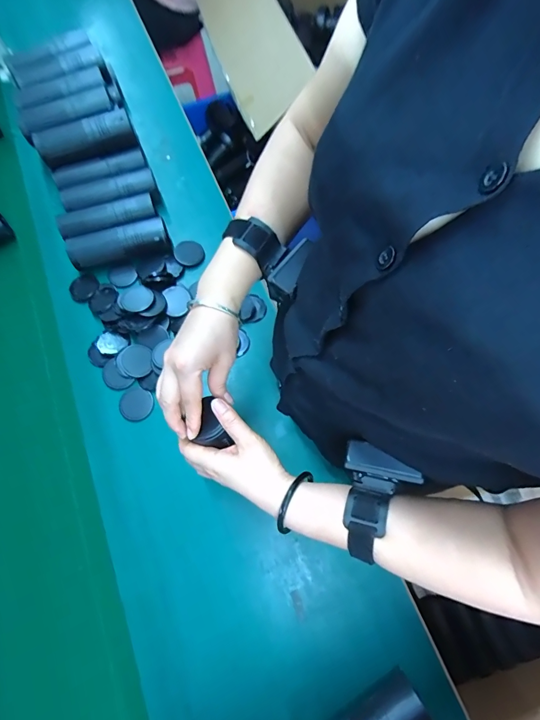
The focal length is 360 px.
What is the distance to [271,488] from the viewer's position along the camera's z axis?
0.347 m

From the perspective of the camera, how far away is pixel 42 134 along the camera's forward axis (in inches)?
24.75

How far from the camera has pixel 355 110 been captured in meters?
0.199

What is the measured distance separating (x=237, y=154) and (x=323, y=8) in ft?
1.788

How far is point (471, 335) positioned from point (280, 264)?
0.245 meters

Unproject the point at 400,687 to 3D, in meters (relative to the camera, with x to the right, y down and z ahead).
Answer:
(0.147, 0.371, 0.411)

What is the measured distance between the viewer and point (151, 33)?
4.080 ft

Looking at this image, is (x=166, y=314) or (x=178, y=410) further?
(x=166, y=314)

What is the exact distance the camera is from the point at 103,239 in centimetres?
60.0

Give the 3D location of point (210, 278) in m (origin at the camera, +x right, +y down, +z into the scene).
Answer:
(-0.061, -0.084, 0.372)

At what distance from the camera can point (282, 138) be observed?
367mm

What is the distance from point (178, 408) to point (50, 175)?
0.571 meters

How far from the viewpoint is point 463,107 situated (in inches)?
6.40

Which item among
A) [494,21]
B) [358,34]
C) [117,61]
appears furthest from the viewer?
[117,61]

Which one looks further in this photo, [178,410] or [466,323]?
[178,410]

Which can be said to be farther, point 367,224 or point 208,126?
point 208,126

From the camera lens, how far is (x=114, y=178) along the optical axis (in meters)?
0.648

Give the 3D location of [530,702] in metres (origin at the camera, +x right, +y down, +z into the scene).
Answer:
(0.500, 0.657, 0.698)

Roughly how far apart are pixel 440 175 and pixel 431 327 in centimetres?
7.1

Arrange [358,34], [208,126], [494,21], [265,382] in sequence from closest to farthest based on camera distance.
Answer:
[494,21] → [358,34] → [265,382] → [208,126]

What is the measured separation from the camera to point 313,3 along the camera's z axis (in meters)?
1.217

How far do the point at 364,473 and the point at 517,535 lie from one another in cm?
12.0

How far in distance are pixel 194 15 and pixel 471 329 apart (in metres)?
1.932
